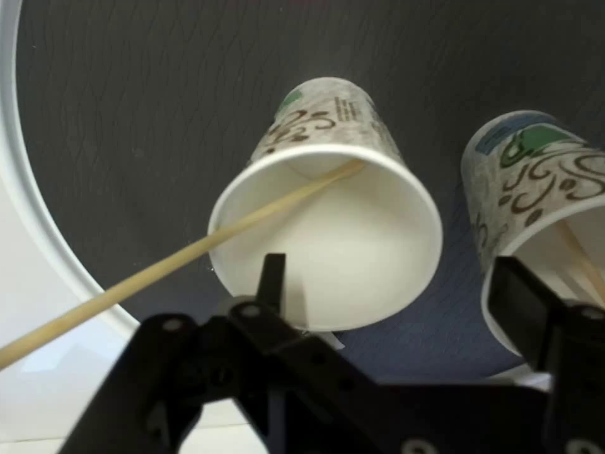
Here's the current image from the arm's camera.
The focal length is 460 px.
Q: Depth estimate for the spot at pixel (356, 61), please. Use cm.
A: Its depth is about 24.5 cm.
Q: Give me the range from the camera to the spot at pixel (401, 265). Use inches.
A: Roughly 7.5 in from the viewpoint.
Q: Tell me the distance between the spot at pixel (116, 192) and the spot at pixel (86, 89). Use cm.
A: roughly 6.7 cm
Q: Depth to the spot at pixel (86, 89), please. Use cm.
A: That's 26.3 cm.
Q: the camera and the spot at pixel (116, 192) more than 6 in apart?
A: Yes.
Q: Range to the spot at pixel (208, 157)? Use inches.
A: 11.2 in, roughly.
